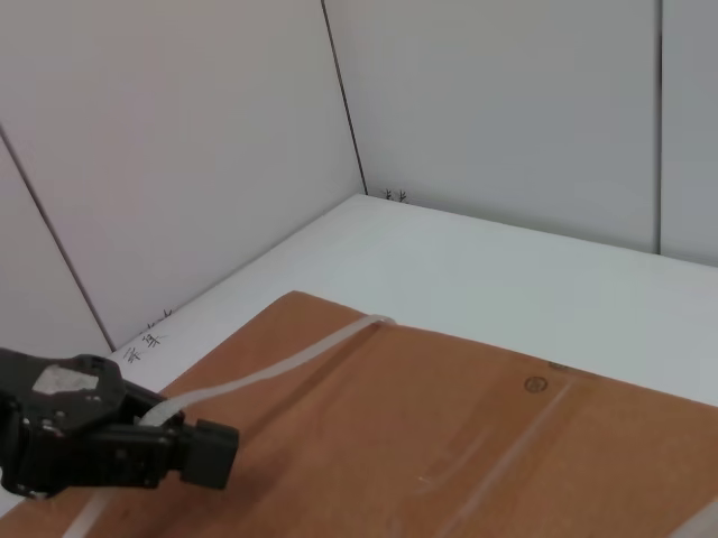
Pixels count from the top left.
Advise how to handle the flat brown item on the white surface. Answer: Grip it gently by an edge and keep it flat so it doesn't bend or crease.
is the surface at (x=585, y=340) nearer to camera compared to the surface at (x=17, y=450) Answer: No
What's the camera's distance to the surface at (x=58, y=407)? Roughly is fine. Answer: 40 cm
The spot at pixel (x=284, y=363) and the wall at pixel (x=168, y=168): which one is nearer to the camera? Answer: The spot at pixel (x=284, y=363)
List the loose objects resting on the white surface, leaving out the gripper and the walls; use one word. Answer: Cardboard
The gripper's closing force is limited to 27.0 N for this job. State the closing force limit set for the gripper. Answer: The gripper's closing force limit is 27.0 N.
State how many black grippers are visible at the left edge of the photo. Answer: One gripper
